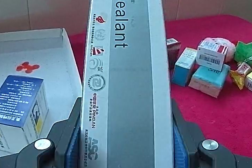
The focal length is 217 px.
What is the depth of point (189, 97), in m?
0.31
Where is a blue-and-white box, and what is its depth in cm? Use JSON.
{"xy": [17, 111], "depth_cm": 19.2}
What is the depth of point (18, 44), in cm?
37.7
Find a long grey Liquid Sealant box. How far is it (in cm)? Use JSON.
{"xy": [127, 48], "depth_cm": 11.0}
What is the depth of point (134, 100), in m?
0.10
